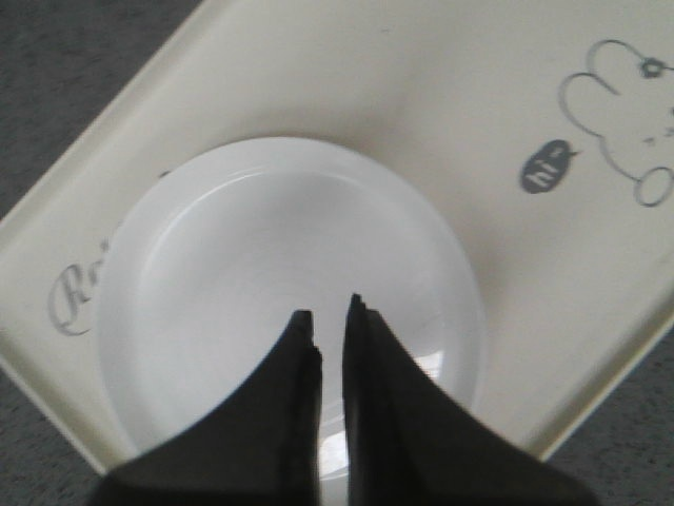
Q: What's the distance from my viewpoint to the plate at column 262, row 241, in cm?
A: 26.1 cm or so.
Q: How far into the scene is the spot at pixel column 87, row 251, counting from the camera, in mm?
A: About 269 mm from the camera.
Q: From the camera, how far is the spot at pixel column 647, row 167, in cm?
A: I'd estimate 25.1 cm.
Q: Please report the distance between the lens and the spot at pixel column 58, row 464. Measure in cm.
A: I'd say 26.2 cm.
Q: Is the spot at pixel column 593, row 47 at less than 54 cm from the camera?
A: yes
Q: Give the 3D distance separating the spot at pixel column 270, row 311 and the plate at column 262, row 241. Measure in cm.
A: approx 3.5 cm
